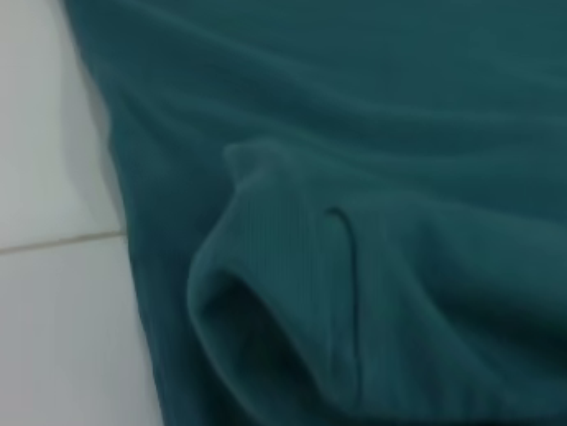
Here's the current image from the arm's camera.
Q: Give the 3D distance separating the spot at pixel (278, 203) and the spot at pixel (536, 99). Answer in a sentence.
A: Measured point to point, the spot at pixel (278, 203) and the spot at pixel (536, 99) are 9 inches apart.
Q: Ranking the spot at pixel (446, 277) and the spot at pixel (424, 176) by distance from the camera, which comes out farther? Answer in a sentence.
A: Of the spot at pixel (446, 277) and the spot at pixel (424, 176), the camera is farther from the spot at pixel (424, 176).
Q: Determine whether the spot at pixel (278, 203) or the spot at pixel (48, 13) is closer to the camera. Answer in a sentence.
A: The nearer to the camera, of the spot at pixel (278, 203) and the spot at pixel (48, 13), is the spot at pixel (278, 203).
Q: What's the straight distance from the spot at pixel (53, 397) over to the spot at pixel (424, 176)? Answer in a sentence.
A: The distance from the spot at pixel (53, 397) to the spot at pixel (424, 176) is 6 inches.
Q: Which has more distance from the camera: the spot at pixel (536, 99) or the spot at pixel (53, 397)? Answer in a sentence.
A: Between the spot at pixel (53, 397) and the spot at pixel (536, 99), the object deeper in the scene is the spot at pixel (536, 99).
Q: What's the range from the camera to the spot at pixel (349, 142)? Answer in a sentence.
A: The camera sees the spot at pixel (349, 142) at a depth of 14 inches.
